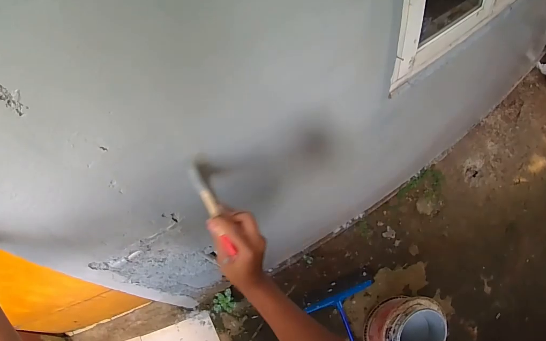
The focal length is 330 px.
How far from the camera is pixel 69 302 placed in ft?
3.82

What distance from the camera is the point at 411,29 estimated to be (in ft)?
2.14

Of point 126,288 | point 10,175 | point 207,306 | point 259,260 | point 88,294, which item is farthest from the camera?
point 207,306

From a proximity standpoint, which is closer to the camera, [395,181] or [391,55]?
[391,55]

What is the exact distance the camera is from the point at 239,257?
51.2 cm

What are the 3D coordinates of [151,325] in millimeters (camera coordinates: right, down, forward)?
(-610, 861, 1564)

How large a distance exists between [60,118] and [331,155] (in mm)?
706

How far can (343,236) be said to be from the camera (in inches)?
66.63

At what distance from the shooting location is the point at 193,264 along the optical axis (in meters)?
1.04

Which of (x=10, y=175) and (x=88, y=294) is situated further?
(x=88, y=294)

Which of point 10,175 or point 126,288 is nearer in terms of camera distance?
point 10,175

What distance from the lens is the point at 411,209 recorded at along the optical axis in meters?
1.75

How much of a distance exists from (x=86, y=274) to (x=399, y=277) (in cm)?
145.3

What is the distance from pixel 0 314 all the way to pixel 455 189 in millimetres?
2030

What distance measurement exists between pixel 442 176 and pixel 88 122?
1.90 meters

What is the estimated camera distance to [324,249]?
167.3 cm

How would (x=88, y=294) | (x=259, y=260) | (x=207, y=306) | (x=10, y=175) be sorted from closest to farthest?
(x=10, y=175) → (x=259, y=260) → (x=88, y=294) → (x=207, y=306)

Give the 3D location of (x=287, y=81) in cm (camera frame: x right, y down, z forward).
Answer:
(2.7, -14.5, 53.2)

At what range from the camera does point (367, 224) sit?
172.9cm

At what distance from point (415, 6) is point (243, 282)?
0.64 meters

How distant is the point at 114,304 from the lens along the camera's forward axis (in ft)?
4.79

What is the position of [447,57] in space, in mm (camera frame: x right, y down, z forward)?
(571, -330, 898)

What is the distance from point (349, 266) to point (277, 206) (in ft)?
2.72
